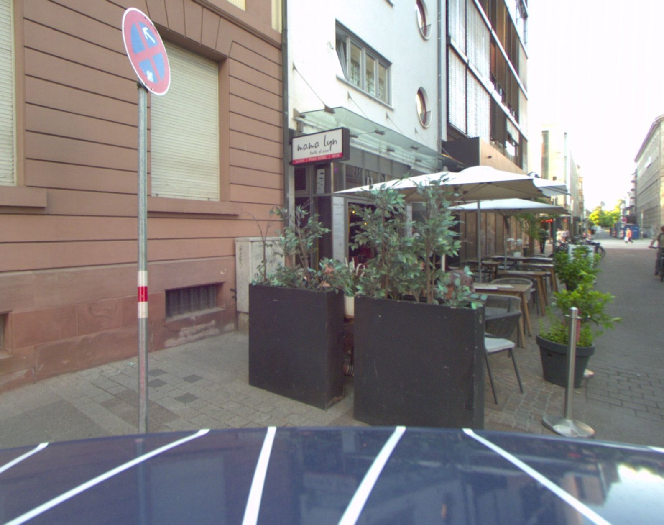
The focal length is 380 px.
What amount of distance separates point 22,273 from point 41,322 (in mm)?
502

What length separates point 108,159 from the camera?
3.84m

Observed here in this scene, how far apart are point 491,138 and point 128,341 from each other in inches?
810

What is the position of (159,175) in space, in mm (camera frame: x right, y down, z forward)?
(-2289, -1144, 4653)

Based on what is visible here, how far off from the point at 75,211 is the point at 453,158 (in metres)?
12.3

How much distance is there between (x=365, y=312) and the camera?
3.08 metres

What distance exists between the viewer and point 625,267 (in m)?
19.6

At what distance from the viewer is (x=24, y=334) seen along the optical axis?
324cm

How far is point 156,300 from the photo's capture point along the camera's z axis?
4429 mm

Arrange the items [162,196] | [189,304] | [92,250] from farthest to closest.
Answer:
[189,304], [162,196], [92,250]

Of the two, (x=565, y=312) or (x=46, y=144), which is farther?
(x=565, y=312)

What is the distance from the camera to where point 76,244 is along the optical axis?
11.8ft

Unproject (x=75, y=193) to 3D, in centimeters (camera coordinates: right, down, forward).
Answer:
(-270, -72, 356)

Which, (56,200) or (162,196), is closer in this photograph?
(56,200)

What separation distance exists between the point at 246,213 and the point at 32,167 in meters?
2.98

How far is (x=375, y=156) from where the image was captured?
9514mm

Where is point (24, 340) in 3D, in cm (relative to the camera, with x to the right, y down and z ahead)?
(-291, 74, 323)

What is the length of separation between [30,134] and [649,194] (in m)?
99.6

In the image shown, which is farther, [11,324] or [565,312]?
[565,312]

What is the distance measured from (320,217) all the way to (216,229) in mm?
4399

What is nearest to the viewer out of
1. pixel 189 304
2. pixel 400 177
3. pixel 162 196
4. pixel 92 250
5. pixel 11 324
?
pixel 11 324

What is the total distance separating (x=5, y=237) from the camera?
3.06 metres

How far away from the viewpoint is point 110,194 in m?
3.89
